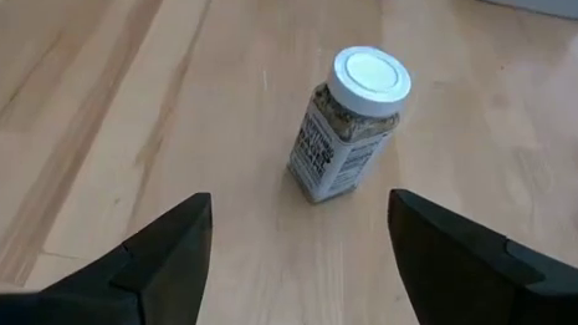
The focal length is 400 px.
1. Quick one: lateral offset from the jaws to the white-capped jar at x=352, y=117, in cm? Roughly is fine.
Best guess: 4cm to the right.
2. How far is the white-capped jar at x=352, y=117 in front of your fingers, counting only the gripper's forward direction, in cm? Roughly is fine.
12cm along the approach axis.
